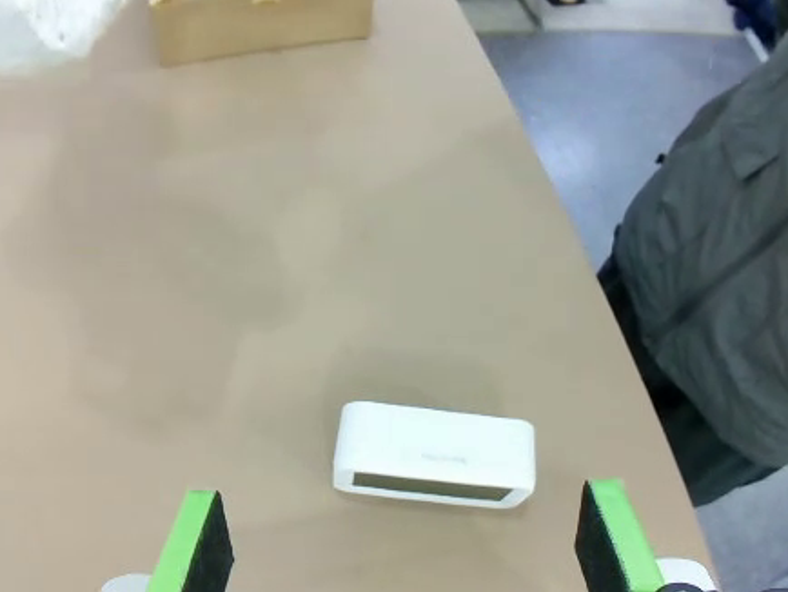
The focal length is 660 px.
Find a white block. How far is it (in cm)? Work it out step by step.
Pixel: (434, 454)
Endpoints: (336, 445), (535, 467)
Apparent size = √((535 − 336)² + (467 − 445)²) = 200 px
Actual size ≈ 13.3 cm
Depth = focal length × actual size / apparent size = 660 × 13.3 / 200 = 43.9 cm
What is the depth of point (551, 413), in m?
0.523
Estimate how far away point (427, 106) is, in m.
0.677
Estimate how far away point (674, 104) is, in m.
2.118
